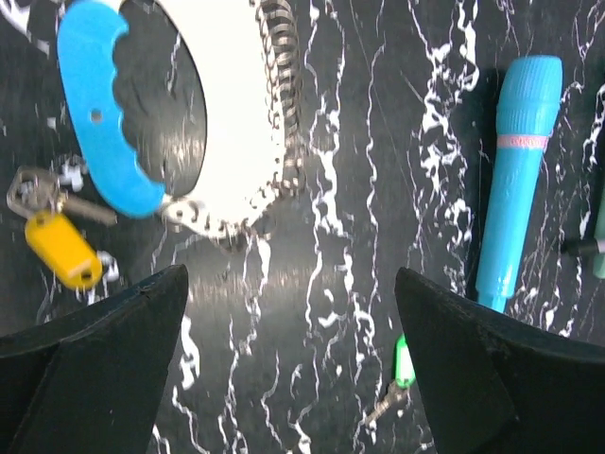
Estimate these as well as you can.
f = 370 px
If the image is revealed gradually from the bottom up, which of the yellow key at pixel <51, 235> or the bare silver key at pixel <395, 392> appears last? Return JSON. Answer: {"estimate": "the yellow key"}
For a vector drawn from the metal key at pixel <34, 191> to the bare silver key at pixel <395, 392> in image coordinates, does its horizontal component point right or left? Return JSON. Answer: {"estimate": "right"}
In 'from the camera, the metal key at pixel <34, 191> is on the ___ of the bare silver key at pixel <395, 392>', which option is correct, right or left? Return JSON. Answer: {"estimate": "left"}
When painting this scene from back to front, would the bare silver key at pixel <395, 392> be painted after the metal key at pixel <34, 191>? Return JSON. Answer: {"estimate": "no"}
With y pointing up, when moving the mouse from the metal key at pixel <34, 191> to the bare silver key at pixel <395, 392>, is the vertical offset negative or positive? Return JSON. Answer: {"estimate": "negative"}
Would an on-camera flash light the metal key at pixel <34, 191> more strongly than the bare silver key at pixel <395, 392>? Return JSON. Answer: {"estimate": "yes"}
